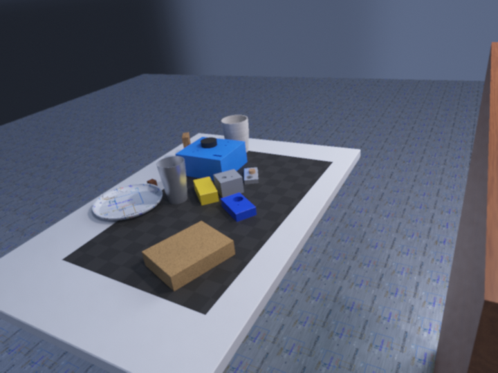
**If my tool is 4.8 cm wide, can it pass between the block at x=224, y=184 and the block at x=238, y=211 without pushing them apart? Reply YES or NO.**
NO.

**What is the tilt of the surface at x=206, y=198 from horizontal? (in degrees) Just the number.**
90

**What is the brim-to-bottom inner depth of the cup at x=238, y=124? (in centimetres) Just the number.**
11.0

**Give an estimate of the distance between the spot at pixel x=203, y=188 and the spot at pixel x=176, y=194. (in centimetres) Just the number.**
7.4

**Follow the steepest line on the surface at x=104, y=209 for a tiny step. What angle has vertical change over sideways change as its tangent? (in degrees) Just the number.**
0

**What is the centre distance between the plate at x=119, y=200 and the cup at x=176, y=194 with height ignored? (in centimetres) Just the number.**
13.7

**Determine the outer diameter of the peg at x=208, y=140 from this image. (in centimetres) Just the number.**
5.2

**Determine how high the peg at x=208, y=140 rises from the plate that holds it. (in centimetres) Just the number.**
1.7

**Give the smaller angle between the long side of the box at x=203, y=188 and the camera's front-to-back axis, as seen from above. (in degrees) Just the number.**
15

